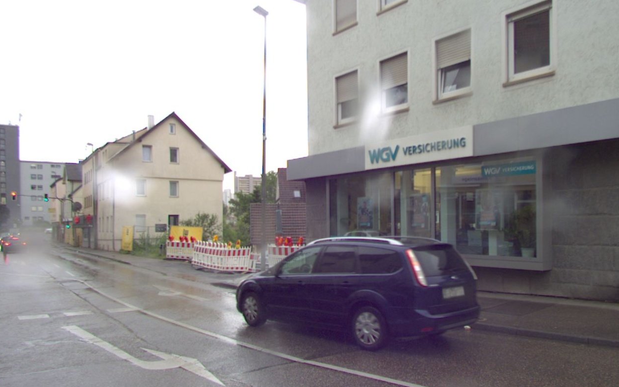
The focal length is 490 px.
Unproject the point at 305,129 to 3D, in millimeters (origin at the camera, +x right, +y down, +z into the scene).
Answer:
(-118, -2020, 16245)

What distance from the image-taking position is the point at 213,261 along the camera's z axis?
22213 millimetres

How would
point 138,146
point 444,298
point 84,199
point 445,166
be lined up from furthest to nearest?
point 84,199 → point 138,146 → point 445,166 → point 444,298

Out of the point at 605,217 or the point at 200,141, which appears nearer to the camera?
the point at 605,217

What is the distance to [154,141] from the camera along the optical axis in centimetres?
4281

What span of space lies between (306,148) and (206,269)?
9355mm

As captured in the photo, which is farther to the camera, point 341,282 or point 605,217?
point 605,217

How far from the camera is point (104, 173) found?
44.6 metres

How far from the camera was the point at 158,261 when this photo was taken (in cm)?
2861

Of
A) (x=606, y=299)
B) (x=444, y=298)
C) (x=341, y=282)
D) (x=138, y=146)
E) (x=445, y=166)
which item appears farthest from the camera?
(x=138, y=146)

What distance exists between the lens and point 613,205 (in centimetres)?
895

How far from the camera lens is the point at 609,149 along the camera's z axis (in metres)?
9.00

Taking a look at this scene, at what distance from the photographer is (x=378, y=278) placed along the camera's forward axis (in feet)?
21.4

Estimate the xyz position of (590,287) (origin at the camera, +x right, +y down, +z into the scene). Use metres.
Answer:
(5.30, 1.71, 9.18)

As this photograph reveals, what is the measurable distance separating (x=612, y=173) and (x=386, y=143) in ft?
16.9

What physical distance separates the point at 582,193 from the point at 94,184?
163 feet

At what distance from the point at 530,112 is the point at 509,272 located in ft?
17.2

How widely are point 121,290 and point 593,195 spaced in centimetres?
3826

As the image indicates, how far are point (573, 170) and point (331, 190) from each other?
692 cm

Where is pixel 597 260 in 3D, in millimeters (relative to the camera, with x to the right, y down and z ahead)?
(5384, 1217, 9127)

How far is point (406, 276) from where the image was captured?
621 cm

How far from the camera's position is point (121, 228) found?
40.8 metres

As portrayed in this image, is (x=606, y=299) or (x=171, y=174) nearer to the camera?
(x=606, y=299)
